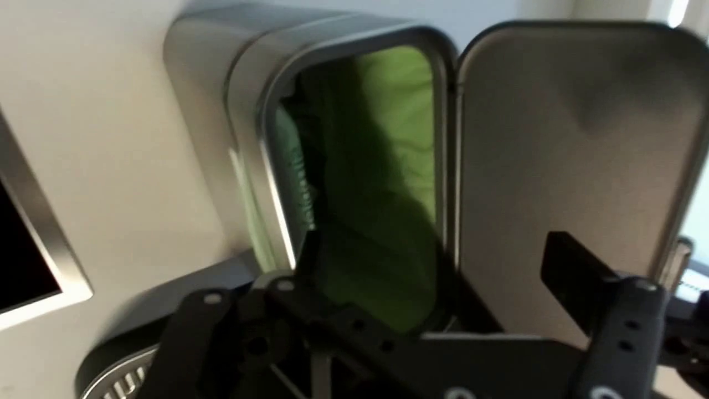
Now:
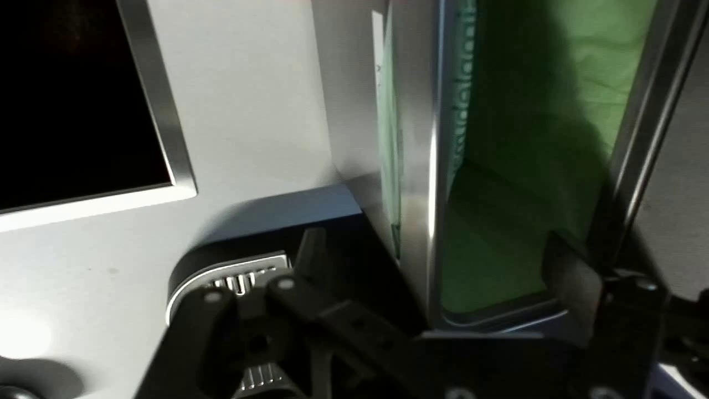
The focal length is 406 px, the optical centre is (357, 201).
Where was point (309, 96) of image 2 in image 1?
[194, 185]
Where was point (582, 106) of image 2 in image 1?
[410, 188]
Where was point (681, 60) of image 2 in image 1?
[457, 162]
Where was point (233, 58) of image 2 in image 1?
[113, 165]
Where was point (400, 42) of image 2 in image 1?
[251, 178]
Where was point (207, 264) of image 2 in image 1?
[117, 358]
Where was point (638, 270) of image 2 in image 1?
[472, 305]
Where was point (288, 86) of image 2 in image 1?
[172, 180]
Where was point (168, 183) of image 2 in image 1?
[58, 290]
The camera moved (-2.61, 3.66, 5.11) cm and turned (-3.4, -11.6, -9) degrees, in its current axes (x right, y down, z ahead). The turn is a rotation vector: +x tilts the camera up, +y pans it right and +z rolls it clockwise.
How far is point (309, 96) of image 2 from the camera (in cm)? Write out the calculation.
Same point in image 1: (194, 185)
Lens distortion: small
With the camera's turn undone = (194, 185) rotated by (3.4, 11.6, 9) degrees = (289, 145)
Disparity in y = 145 - 96 = 49 px
Pixels from centre = 145 - 201 = -56 px
Depth = (focal length * move down - pixels from centre * move ahead) / disparity = (406 * 3.66 - (-56) * 5.11) / 49 = (1485.96 - (-286.16)) / 49 = 1772.12 / 49 = 36.2 cm
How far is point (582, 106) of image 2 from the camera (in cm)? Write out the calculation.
Same point in image 1: (410, 188)
Lens distortion: small
With the camera's turn undone = (410, 188) rotated by (3.4, 11.6, 9) degrees = (501, 178)
Disparity in x = 501 - 582 = -81 px
Pixels from centre = 501 - 357 = 144 px
Depth = (focal length * move right - pixels from centre * move ahead) / disparity = (406 * (-2.61) - 144 * 5.11) / (-81) = (-1059.66 - 735.84) / (-81) = -1795.5 / (-81) = 22.2 cm
